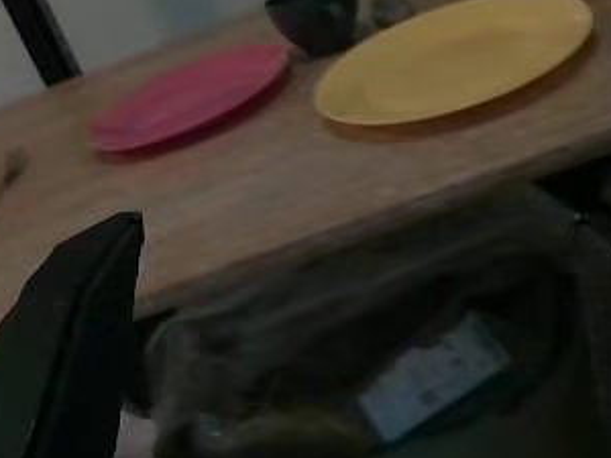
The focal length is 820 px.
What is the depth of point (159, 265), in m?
0.510
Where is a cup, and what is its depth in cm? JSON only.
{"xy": [312, 11], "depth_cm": 71.2}
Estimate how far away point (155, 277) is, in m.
0.497
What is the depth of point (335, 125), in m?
0.594
